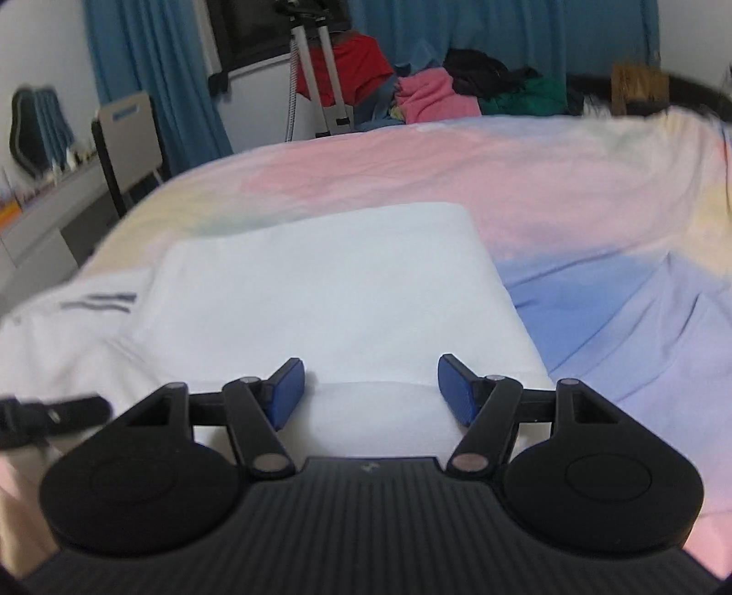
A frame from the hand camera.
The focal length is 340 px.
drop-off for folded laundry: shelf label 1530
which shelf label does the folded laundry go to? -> It goes to shelf label 1530.
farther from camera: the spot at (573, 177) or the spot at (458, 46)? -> the spot at (458, 46)
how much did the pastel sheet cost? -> Can't tell the price of the sheet from a photo.
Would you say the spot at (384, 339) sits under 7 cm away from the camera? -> nope
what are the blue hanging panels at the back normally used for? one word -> shading
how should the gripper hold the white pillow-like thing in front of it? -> gently, by the fabric edge
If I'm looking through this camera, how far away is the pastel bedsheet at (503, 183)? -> 34.9 cm
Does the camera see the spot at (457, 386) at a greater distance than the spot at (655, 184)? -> nope
